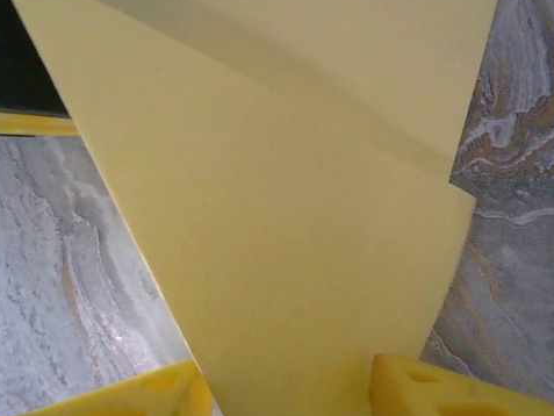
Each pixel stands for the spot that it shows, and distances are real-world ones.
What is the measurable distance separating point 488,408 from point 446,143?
62 millimetres

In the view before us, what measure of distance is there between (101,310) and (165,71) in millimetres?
73

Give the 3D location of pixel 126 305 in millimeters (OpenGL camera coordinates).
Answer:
(-40, -26, -122)

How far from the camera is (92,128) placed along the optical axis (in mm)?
73

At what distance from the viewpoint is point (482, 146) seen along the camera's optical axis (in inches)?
4.27

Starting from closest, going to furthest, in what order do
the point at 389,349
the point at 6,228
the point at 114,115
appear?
1. the point at 114,115
2. the point at 389,349
3. the point at 6,228

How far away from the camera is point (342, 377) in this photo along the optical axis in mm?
93

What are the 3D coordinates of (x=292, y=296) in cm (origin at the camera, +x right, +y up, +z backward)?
(0.3, -1.7, -8.7)

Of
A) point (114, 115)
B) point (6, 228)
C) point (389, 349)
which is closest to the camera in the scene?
point (114, 115)

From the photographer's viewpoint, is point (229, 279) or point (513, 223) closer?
point (229, 279)

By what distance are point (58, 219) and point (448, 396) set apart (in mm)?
110

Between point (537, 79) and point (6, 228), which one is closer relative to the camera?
point (537, 79)

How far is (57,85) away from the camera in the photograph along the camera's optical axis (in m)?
0.069

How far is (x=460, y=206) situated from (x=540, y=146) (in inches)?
0.94

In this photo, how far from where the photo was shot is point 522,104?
10.8 cm

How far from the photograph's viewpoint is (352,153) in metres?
0.094

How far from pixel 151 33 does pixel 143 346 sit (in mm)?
79

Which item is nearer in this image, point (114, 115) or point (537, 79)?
point (114, 115)

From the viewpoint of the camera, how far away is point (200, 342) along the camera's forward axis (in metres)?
0.082

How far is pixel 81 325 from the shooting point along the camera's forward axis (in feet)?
0.406

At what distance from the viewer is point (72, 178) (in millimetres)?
131

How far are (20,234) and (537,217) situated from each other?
138 millimetres

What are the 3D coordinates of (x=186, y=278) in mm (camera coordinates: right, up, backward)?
(-16, -12, -79)
